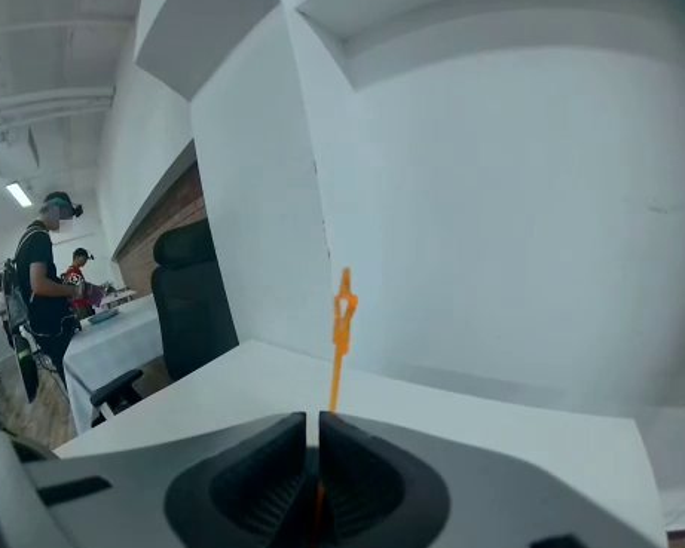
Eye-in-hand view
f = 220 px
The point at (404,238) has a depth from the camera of 477 mm.
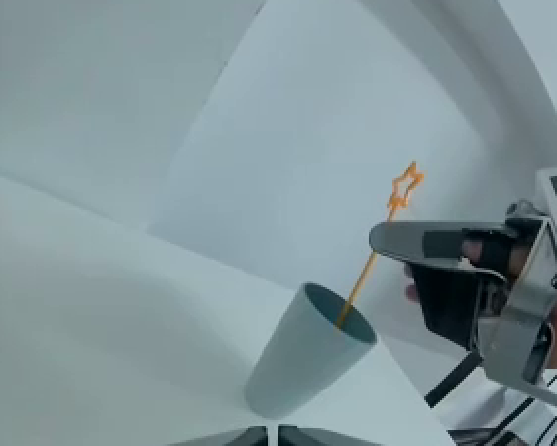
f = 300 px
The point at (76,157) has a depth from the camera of 374 mm.
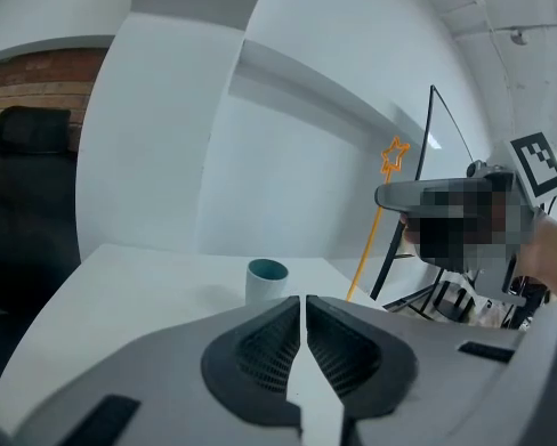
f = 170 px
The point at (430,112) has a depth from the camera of 522 mm.
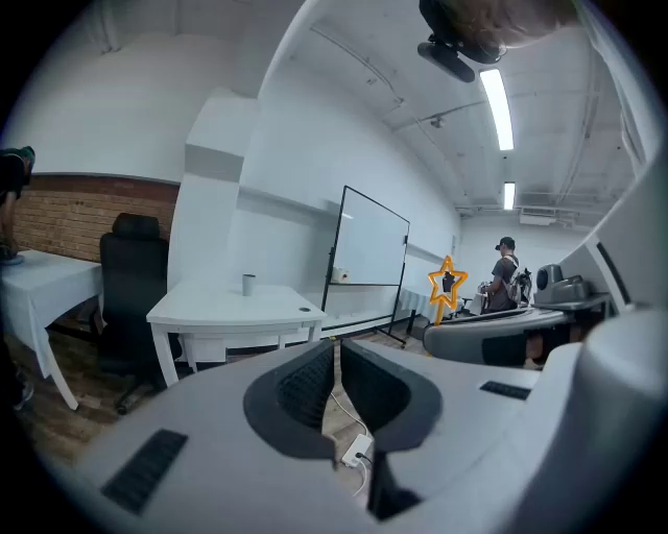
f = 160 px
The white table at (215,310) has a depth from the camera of 563 mm.
